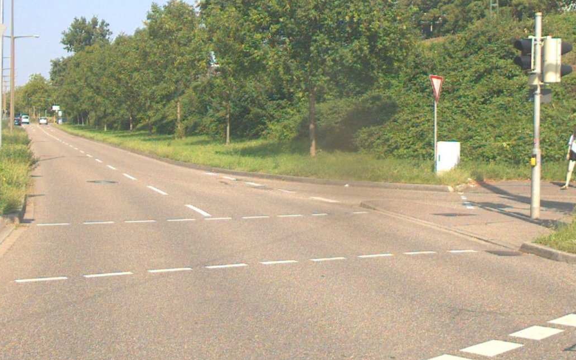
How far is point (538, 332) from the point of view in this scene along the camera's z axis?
277 inches

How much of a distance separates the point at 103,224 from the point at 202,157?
72.2ft

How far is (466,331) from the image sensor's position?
697 cm

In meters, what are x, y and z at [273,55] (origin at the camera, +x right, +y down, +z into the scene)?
(-0.51, -4.20, 31.63)

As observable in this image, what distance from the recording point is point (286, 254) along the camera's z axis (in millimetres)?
11240

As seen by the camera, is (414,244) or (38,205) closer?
(414,244)

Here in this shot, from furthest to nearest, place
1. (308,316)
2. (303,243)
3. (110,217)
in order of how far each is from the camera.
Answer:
1. (110,217)
2. (303,243)
3. (308,316)

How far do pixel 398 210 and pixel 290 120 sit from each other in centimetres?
2906

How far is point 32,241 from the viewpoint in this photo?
11951 mm

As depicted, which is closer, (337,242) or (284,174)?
(337,242)

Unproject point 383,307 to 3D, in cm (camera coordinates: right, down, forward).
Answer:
(83, 106, 803)

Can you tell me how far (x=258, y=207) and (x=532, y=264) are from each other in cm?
752

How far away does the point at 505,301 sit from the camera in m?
8.40

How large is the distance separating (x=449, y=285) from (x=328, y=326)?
2350 mm

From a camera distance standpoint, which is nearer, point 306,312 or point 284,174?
point 306,312

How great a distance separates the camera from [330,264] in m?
10.2

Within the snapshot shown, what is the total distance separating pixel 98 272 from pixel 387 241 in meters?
4.76

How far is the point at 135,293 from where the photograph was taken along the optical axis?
27.7 ft

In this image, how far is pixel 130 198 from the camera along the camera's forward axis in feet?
61.9

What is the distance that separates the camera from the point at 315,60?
32366mm

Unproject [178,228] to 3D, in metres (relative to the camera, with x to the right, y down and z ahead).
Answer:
(-1.65, 0.68, 13.46)

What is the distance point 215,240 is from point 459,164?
15.6m

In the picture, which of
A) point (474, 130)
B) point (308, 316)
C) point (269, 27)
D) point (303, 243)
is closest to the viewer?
point (308, 316)
